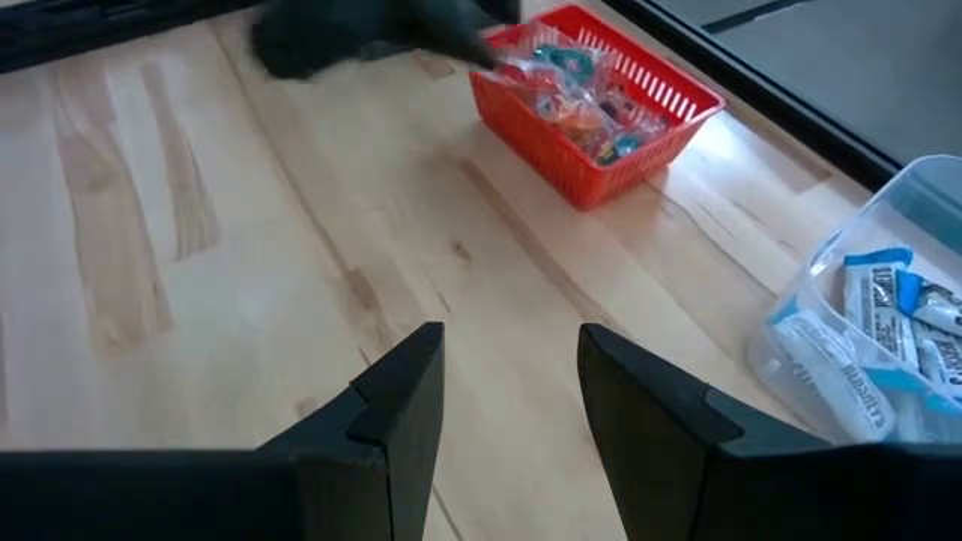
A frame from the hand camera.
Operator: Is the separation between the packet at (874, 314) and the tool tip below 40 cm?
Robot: Yep.
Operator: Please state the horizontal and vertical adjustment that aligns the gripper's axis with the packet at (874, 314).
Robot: 20.4 cm right, then 6.2 cm down.
